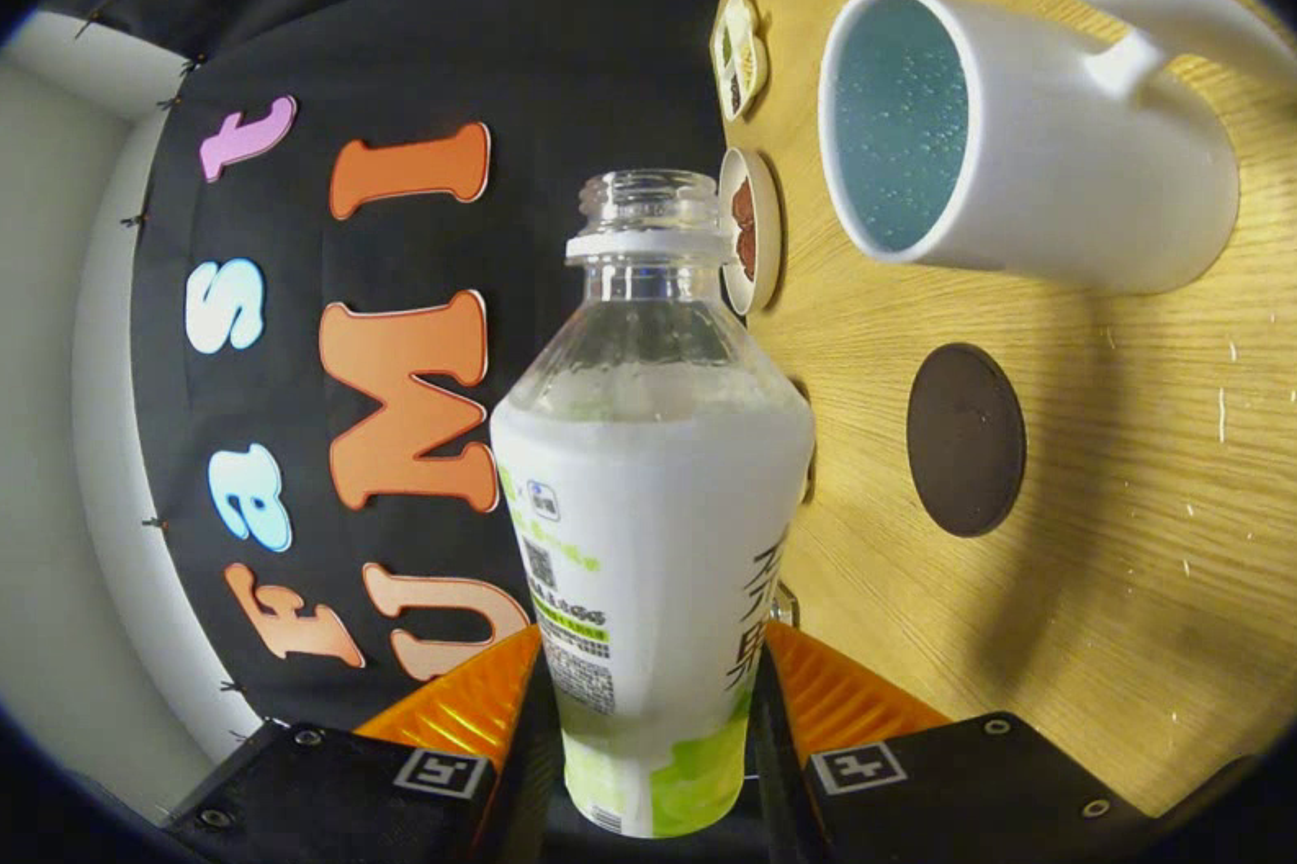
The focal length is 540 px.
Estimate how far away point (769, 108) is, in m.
0.472
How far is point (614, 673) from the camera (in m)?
0.094
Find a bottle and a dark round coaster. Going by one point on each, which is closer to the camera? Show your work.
Bottle: pixel (650, 429), depth ≈ 7.9 cm
Dark round coaster: pixel (962, 401), depth ≈ 22.1 cm
Compare the depths: 7.9 < 22.1
Closer: bottle
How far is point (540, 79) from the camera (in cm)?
68.6
